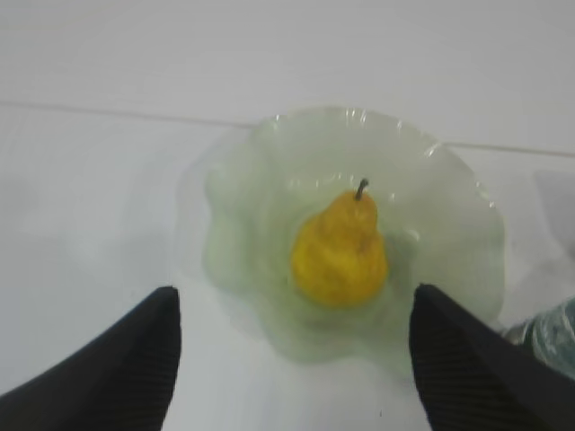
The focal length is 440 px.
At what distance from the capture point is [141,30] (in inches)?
18.08

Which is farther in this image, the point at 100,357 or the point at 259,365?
the point at 259,365

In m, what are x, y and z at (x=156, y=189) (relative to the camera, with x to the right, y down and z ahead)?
(-0.107, -0.010, 0.362)

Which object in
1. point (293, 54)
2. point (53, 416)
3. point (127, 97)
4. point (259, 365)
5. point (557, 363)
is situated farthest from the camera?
point (293, 54)

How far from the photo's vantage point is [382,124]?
0.36 metres

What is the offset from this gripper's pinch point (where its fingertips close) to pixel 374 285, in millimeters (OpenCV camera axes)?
(55, 24, 171)

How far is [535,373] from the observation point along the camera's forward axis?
77 millimetres

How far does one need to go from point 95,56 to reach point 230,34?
0.449 ft

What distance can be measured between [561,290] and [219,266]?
27.4cm

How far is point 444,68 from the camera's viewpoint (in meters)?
0.49

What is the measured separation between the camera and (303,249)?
29.8cm

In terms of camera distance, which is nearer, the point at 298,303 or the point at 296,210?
the point at 298,303

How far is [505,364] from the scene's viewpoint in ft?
0.26

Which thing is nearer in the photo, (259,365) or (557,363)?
(557,363)

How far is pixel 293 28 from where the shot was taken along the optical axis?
1.613 feet

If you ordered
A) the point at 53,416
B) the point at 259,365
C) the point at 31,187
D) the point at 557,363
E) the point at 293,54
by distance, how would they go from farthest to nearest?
the point at 293,54 → the point at 31,187 → the point at 259,365 → the point at 557,363 → the point at 53,416

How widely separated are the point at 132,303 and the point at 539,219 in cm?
34.7

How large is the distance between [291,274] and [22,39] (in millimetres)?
351

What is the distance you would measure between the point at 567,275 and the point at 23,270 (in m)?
0.42

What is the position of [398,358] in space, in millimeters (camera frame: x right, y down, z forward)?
(78, 111, 314)

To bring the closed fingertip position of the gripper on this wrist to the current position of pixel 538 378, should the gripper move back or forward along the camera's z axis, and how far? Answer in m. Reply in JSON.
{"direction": "back", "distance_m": 0.045}

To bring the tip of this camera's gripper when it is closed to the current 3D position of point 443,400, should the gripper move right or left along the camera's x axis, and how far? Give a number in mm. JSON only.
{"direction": "right", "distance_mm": 32}

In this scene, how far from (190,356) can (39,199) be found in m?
0.17

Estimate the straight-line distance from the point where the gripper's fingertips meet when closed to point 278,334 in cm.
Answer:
20.1

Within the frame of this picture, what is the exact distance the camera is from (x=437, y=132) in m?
0.44

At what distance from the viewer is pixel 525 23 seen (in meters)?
0.55

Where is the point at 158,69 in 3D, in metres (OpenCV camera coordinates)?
(-0.126, -0.128, 0.433)
